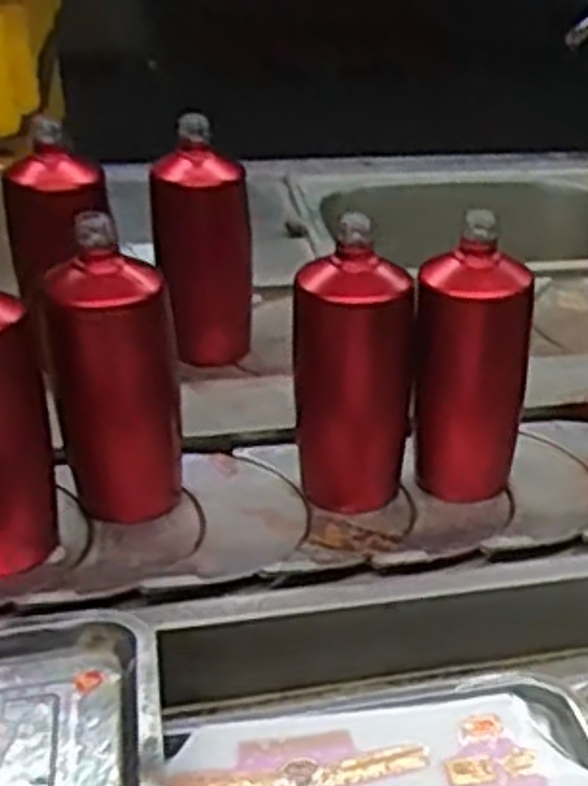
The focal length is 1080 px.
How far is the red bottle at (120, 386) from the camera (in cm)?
72.5
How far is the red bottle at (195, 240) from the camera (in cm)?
92.3
